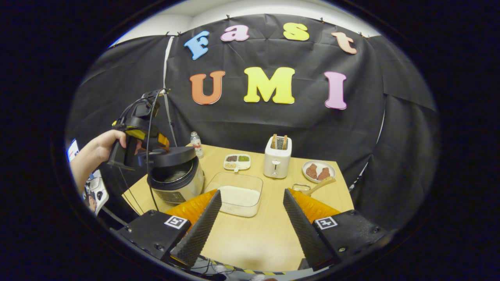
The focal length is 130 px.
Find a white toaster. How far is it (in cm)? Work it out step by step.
Location: (276, 157)
Edges: (264, 156), (289, 158)
Span in pixels = √((289 - 264)² + (158 - 156)²) = 25 px
Real span ≈ 11.6 cm
Depth = focal length · real span / span in pixels = 130 · 11.6 / 25 = 60.3 cm
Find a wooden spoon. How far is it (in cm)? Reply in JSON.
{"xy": [329, 180], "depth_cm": 31.8}
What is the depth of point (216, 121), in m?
0.939
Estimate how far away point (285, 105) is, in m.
0.791
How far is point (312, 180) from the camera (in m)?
0.561
